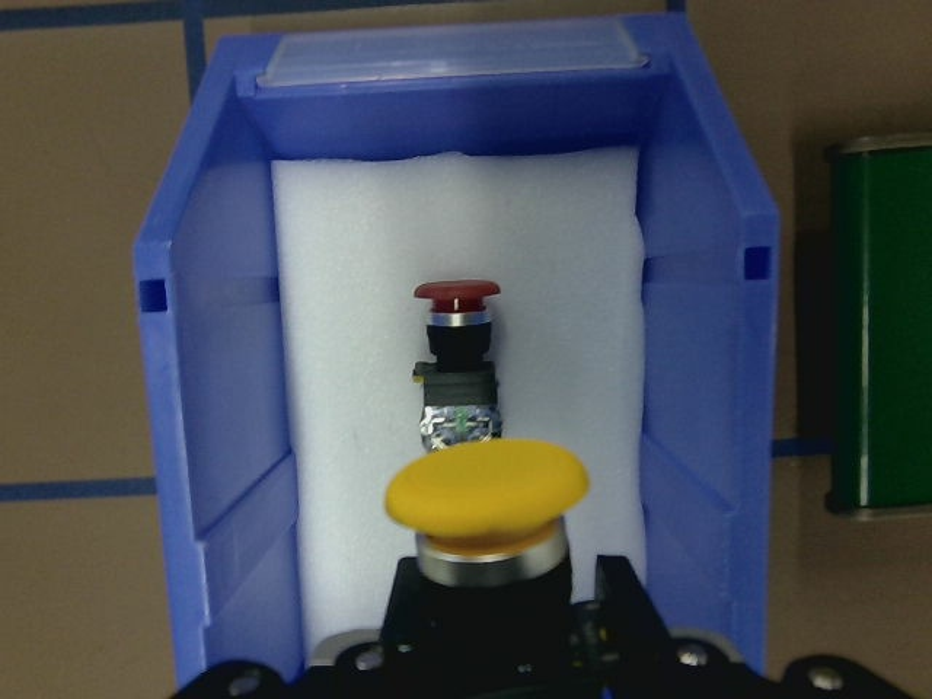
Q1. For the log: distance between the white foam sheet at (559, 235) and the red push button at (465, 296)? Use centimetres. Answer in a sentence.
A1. In the real scene, the white foam sheet at (559, 235) and the red push button at (465, 296) are separated by 6.4 centimeters, point to point.

